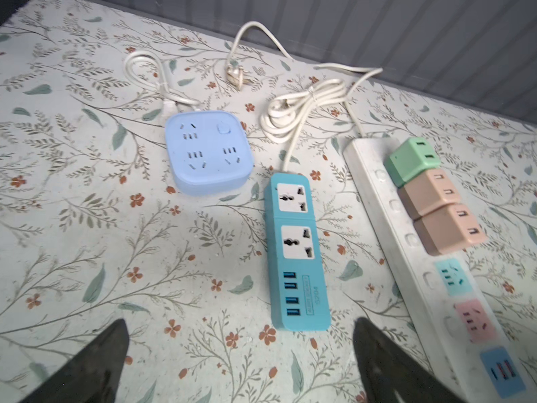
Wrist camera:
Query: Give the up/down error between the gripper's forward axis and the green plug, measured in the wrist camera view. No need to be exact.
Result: 13 millimeters up in the wrist view.
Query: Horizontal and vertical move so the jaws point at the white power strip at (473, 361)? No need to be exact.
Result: 227 millimeters right and 138 millimeters down to line up with the white power strip.
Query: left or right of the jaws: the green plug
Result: Right, I think.
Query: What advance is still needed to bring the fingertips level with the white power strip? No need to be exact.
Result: Around 66 millimeters forward.
